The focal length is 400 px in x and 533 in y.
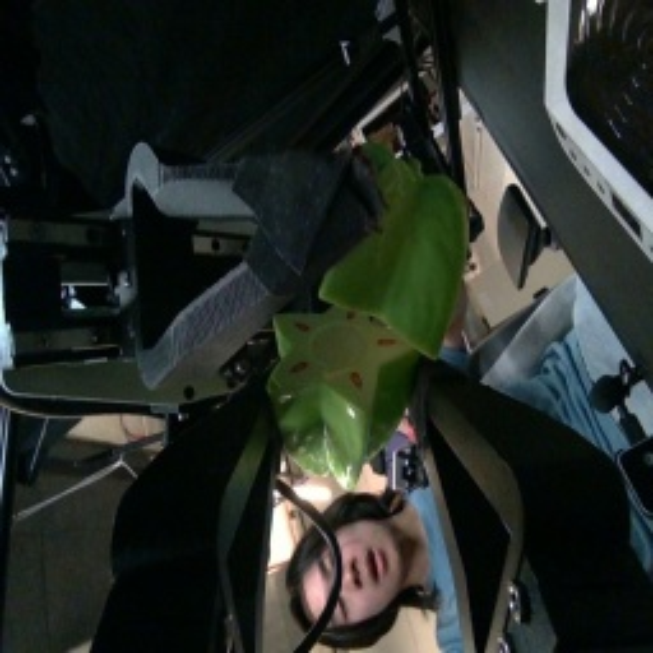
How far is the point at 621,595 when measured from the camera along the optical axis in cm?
6.6

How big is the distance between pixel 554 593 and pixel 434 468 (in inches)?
2.05

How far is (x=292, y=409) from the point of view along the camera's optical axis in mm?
112

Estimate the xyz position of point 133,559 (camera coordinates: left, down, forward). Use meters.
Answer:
(0.035, 0.031, 0.071)

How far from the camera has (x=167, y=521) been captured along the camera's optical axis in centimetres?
7.1

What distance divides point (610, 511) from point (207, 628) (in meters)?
0.072

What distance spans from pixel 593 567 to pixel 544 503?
0.036 feet

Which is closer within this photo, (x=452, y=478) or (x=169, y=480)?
(x=169, y=480)

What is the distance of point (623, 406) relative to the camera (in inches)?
14.35

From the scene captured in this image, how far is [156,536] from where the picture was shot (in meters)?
0.071

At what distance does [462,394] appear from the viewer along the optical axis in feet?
0.342

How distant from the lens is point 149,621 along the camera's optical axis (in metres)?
0.067

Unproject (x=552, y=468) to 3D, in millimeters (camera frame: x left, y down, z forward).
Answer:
(-42, 20, 74)

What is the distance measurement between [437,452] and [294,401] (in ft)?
0.147

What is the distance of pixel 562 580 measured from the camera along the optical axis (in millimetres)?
68

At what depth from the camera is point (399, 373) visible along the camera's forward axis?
119 millimetres

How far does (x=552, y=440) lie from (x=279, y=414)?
0.221ft

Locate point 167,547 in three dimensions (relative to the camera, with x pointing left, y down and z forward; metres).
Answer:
(0.029, 0.030, 0.071)
